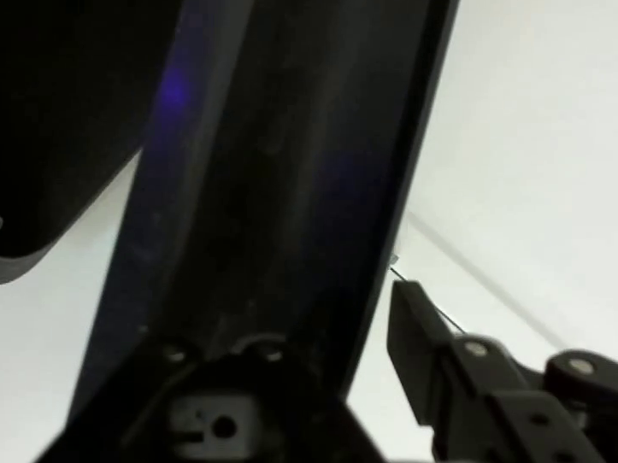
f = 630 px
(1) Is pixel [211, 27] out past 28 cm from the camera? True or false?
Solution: False
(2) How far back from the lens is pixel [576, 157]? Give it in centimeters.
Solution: 69.6
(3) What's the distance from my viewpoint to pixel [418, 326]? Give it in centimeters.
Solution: 14.3
